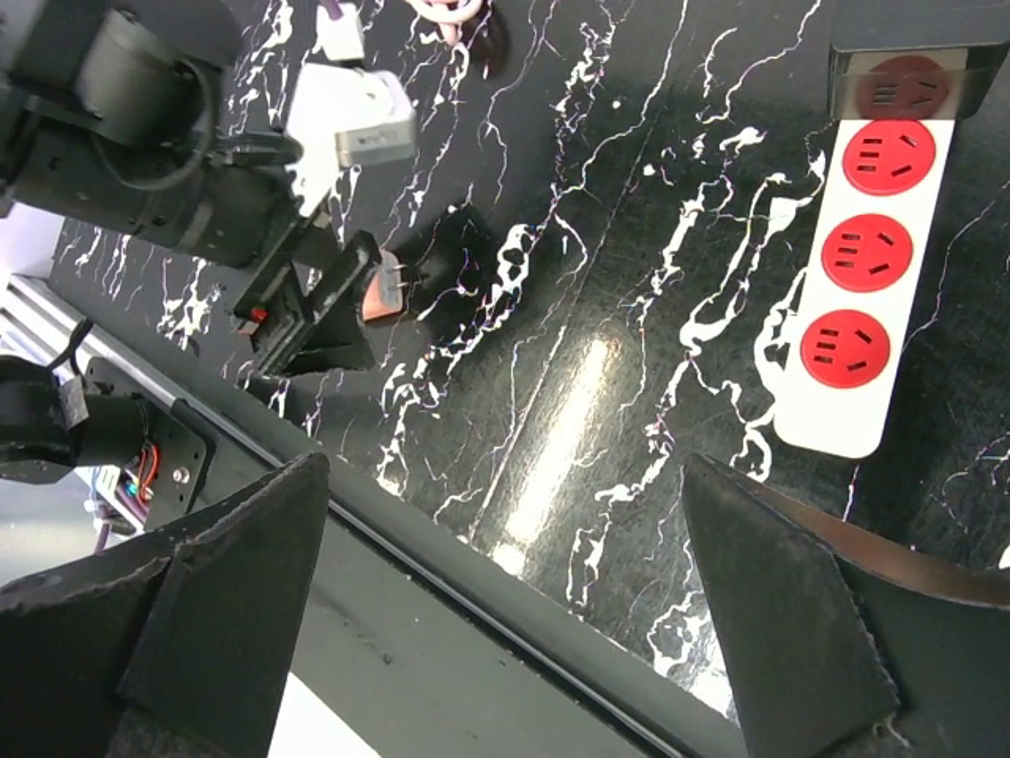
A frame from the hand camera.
the power strip at pixel (849, 324) maximum length ... 15.3 cm
